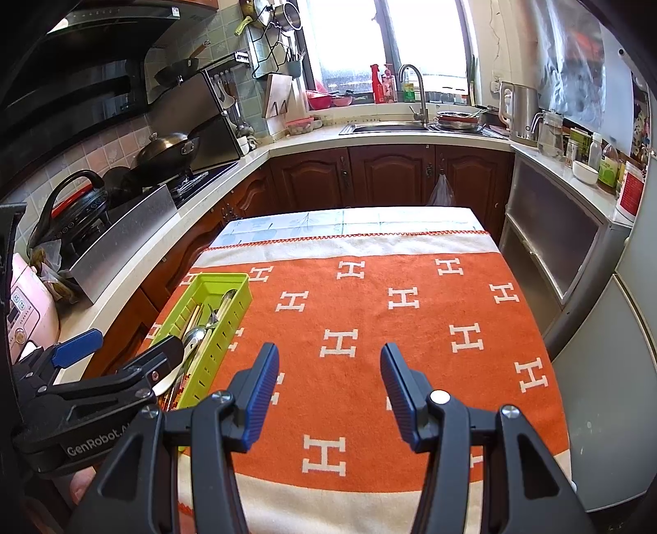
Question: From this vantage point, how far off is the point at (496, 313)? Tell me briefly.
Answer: Roughly 0.314 m.

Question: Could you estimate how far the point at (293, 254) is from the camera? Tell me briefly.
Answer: About 0.496 m.

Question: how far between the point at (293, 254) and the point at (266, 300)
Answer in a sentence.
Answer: I'd say 0.126 m.

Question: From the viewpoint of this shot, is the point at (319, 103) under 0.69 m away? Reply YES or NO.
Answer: NO.

